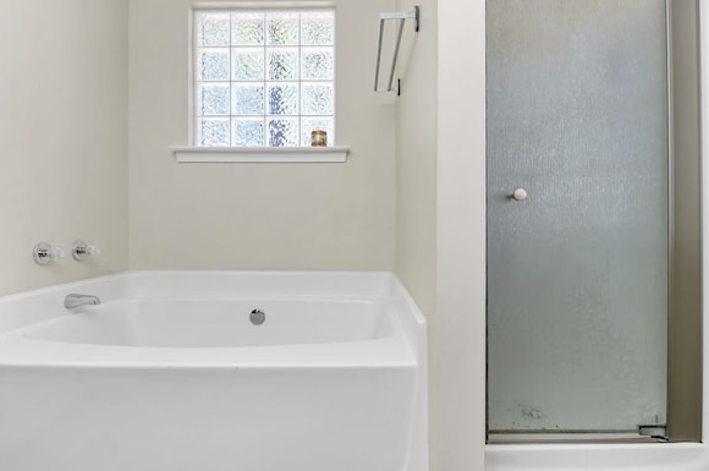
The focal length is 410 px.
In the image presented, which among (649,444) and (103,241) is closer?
(649,444)

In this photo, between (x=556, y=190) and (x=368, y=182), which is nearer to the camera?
(x=556, y=190)

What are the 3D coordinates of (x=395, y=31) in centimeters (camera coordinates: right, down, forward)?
(19, -94, 185)

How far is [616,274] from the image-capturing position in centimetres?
131

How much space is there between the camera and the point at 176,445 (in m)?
0.93

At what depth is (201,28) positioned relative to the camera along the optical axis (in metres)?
2.03

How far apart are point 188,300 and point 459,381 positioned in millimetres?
1377

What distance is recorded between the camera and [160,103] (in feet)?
6.37

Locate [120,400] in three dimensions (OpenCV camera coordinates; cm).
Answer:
(-54, 38, 93)

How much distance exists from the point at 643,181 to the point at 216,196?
5.64 feet

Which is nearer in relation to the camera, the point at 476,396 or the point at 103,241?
the point at 476,396

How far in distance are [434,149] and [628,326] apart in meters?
0.92

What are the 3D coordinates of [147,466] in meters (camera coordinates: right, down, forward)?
(-0.48, 0.53, 0.93)

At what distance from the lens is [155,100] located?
76.4 inches

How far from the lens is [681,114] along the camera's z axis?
1.28m

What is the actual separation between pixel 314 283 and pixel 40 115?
122 centimetres

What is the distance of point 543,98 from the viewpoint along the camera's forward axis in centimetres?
130

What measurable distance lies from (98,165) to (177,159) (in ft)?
1.11

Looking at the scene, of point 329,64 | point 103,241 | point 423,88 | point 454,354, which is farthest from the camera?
point 329,64

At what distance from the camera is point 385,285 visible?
1.93m

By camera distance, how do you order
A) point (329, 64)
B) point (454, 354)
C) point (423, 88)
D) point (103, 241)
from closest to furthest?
point (454, 354)
point (423, 88)
point (103, 241)
point (329, 64)

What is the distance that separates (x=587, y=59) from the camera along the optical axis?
1.30 metres

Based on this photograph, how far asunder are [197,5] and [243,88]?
42 cm
